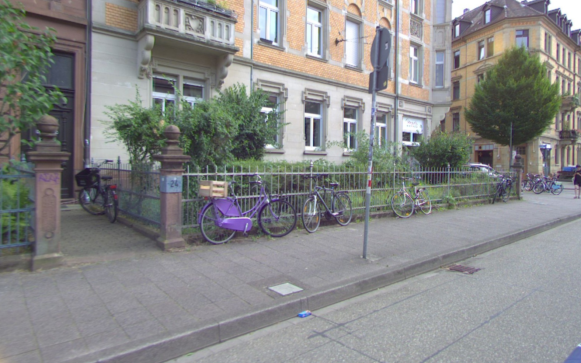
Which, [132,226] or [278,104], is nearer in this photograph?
[132,226]

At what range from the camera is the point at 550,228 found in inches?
366

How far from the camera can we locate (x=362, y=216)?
872 cm

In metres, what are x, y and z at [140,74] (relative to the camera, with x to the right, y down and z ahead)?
(-4.53, -3.11, 10.97)

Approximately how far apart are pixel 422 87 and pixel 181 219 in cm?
1869

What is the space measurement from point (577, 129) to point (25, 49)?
162ft

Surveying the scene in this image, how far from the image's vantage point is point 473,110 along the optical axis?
23896mm

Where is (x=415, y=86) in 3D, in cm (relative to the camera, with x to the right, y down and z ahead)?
(711, -518, 2048)

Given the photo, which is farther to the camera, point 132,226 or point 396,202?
point 396,202

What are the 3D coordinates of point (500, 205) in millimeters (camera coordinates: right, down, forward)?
(7144, 773, 12432)

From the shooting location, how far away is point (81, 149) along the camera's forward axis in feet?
33.7

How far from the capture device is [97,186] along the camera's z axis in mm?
8062

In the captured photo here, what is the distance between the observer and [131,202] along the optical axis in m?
7.42

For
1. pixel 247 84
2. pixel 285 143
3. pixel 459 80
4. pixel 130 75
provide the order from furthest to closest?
pixel 459 80, pixel 285 143, pixel 247 84, pixel 130 75

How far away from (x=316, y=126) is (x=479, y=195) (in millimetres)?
7670

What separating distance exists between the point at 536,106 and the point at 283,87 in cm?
1639

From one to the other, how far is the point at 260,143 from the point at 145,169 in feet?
20.6

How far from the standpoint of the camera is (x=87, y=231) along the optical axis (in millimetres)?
6633

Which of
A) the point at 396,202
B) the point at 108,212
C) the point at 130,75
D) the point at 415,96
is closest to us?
the point at 108,212

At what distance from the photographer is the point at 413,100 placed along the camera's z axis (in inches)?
801

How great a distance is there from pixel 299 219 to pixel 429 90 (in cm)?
1718

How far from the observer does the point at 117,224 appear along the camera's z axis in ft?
24.0

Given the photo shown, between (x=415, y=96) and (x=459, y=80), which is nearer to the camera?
(x=415, y=96)
